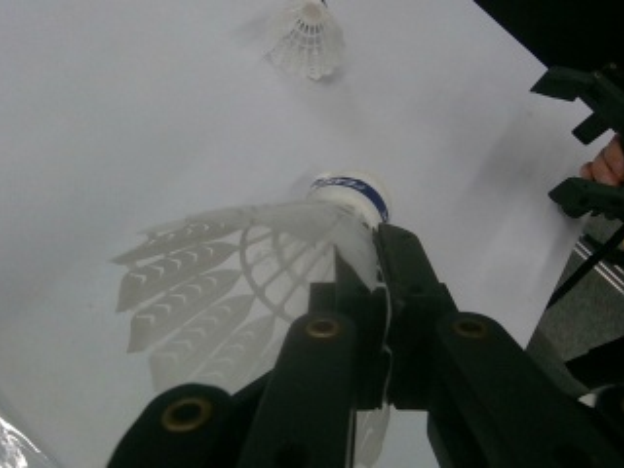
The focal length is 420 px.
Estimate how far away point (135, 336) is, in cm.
24.7
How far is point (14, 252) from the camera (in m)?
0.241
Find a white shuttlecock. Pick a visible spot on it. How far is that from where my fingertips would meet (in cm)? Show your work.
Where the fingertips would meet: pixel (367, 262), depth ≈ 11.4 cm
White shuttlecock: pixel (305, 30), depth ≈ 36.9 cm
Ahead = object depth - fingertip depth = 36.9 - 11.4 = 25.5 cm
Right of the fingertips ≈ -3.3 cm
Down from the fingertips ≈ -18.6 cm
Distance = √(ahead² + right² + down²) = √(25.5² + (-3.3)² + (-18.6)²) = 31.7 cm
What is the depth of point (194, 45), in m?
0.329
